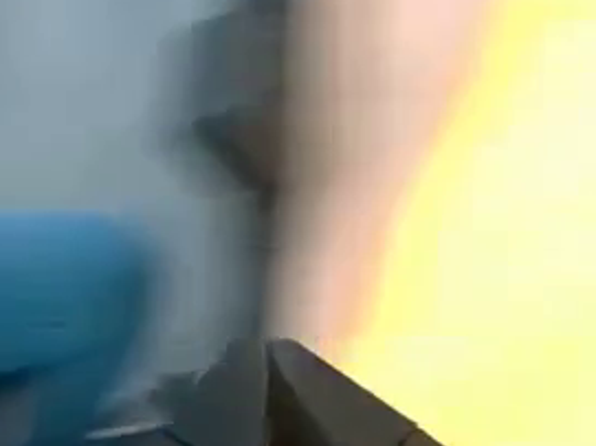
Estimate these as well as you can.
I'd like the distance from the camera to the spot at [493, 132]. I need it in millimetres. About 246 mm from the camera.
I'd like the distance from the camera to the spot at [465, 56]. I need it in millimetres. About 265 mm from the camera.
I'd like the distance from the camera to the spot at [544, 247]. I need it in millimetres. About 221 mm from the camera.
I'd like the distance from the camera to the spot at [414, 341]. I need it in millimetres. About 220 mm from the camera.
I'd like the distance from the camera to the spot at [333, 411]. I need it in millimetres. About 80 mm from the camera.
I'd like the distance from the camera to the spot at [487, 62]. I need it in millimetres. About 260 mm from the camera.
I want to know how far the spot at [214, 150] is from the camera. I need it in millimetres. 228 mm.
